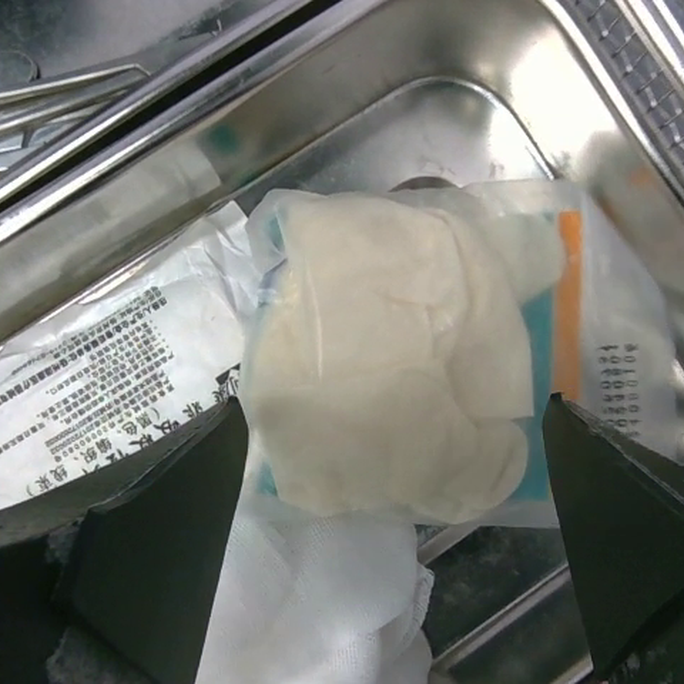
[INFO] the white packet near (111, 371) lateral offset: left by 76mm
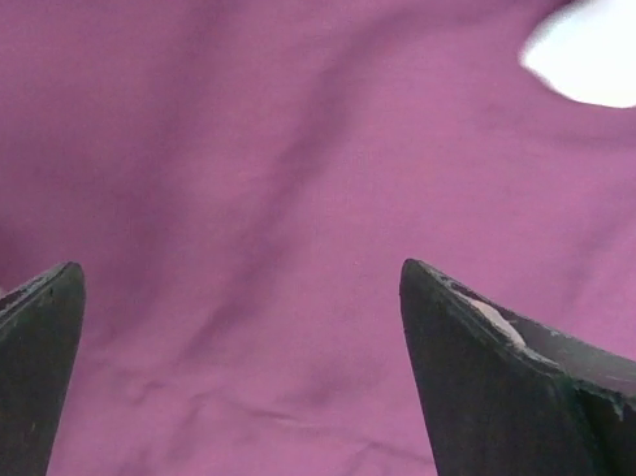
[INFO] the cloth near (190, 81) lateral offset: left by 21mm
